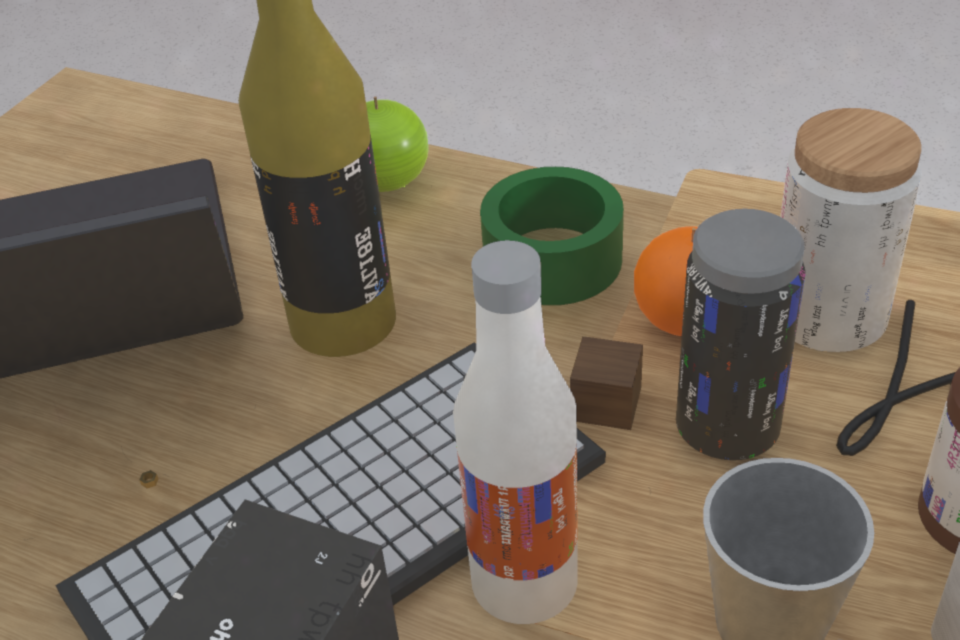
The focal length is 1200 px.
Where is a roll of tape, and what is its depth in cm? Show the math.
Position in the image: (561, 209)
Endpoints: (482, 236), (622, 236)
Size in the image = 622 - 482 = 140 px
Real size ~ 9.8 cm
Depth = focal length * real size / size in the image = 1200 * 9.8 / 140 = 84.0 cm
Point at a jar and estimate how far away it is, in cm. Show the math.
Position in the image: (738, 332)
Endpoints: (682, 330), (794, 338)
Size in the image = sqrt((794 - 682)**2 + (338 - 330)**2) = 112 px
Real size ~ 6.2 cm
Depth = focal length * real size / size in the image = 1200 * 6.2 / 112 = 66.4 cm
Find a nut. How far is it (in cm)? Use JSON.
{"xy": [148, 476], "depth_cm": 75.2}
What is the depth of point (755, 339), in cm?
65.9
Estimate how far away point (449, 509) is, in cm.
69.8
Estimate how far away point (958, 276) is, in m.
0.847
